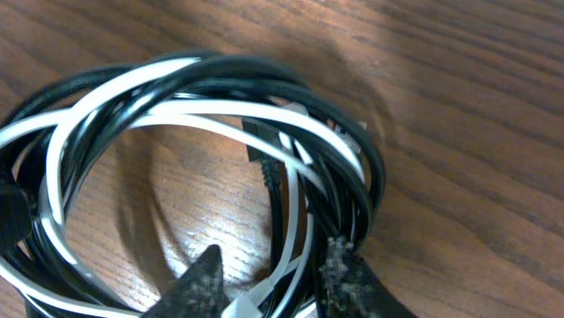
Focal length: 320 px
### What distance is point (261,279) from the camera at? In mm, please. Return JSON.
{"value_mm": 128}

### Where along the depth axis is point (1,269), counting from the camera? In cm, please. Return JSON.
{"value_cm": 8.4}

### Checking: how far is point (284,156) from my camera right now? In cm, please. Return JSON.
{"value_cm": 10.2}

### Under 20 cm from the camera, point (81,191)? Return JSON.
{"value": true}

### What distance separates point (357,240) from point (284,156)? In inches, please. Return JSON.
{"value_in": 1.5}

